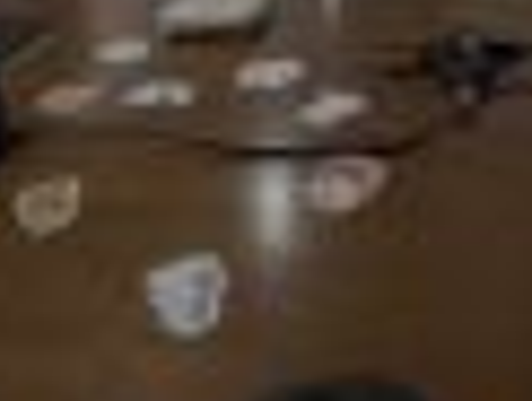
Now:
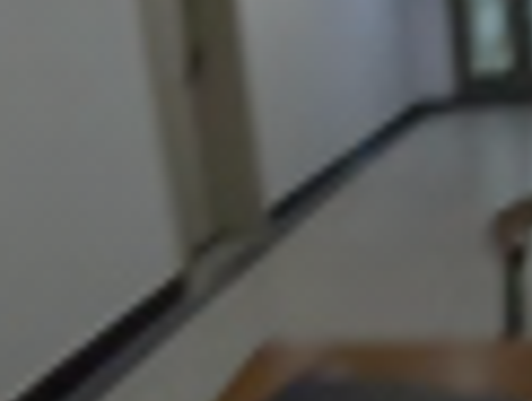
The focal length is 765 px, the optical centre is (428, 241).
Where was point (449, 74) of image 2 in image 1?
out of view
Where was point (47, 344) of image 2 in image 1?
out of view
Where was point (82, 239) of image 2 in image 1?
out of view
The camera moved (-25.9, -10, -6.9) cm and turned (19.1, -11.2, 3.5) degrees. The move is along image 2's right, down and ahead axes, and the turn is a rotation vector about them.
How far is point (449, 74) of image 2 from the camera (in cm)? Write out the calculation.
Match in image 1: out of view, so can't triangulate
Depth ≈ 725.6 cm
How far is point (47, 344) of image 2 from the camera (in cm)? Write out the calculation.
Match in image 1: out of view, so can't triangulate
Depth ≈ 227.1 cm
